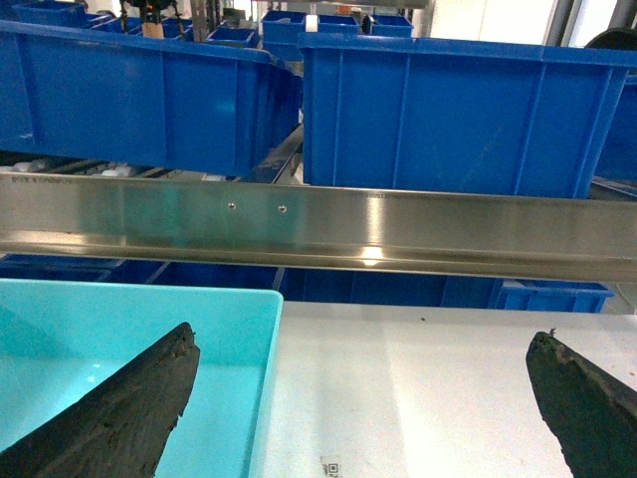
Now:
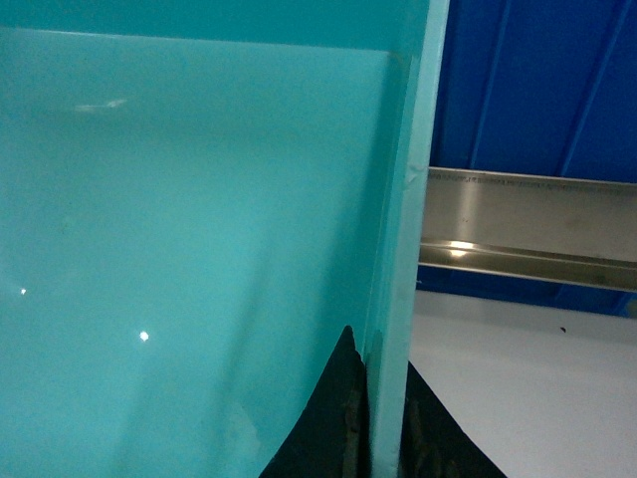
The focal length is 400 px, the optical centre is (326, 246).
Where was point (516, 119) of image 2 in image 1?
[359, 150]
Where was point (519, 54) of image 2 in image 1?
[353, 106]
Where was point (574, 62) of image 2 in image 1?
[387, 111]
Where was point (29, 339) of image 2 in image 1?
out of view
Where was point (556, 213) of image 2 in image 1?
[398, 217]
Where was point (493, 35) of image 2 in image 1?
[335, 94]
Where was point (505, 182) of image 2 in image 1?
[359, 195]
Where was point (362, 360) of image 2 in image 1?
on the gripper
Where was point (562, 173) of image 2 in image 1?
[396, 187]
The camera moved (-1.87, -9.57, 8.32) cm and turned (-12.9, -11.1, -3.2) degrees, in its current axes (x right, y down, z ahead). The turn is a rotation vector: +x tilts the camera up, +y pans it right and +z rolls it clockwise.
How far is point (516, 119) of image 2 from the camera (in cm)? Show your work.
Same point in image 1: (359, 150)
Lens distortion: small
With the camera's turn undone = (359, 150) rotated by (12.9, 11.1, 3.2) degrees = (455, 46)
Disparity in y = 46 - 119 = -73 px
Pixels from centre = 46 - 246 = -200 px
Depth = (focal length × move down - pixels from centre × move ahead) / disparity = (400 × (-9.57) - (-200) × 8.32) / (-73) = (-3828 - (-1664)) / (-73) = -2164 / (-73) = 29.6 cm
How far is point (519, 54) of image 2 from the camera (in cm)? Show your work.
Same point in image 1: (353, 106)
Lens distortion: small
With the camera's turn undone = (353, 106) rotated by (12.9, 11.1, 3.2) degrees = (453, -9)
Disparity in x = 453 - 519 = -66 px
Pixels from centre = 453 - 326 = 127 px
Depth = (focal length × move right - pixels from centre × move ahead) / disparity = (400 × (-1.87) - 127 × 8.32) / (-66) = (-748 - 1056.64) / (-66) = -1804.64 / (-66) = 27.3 cm
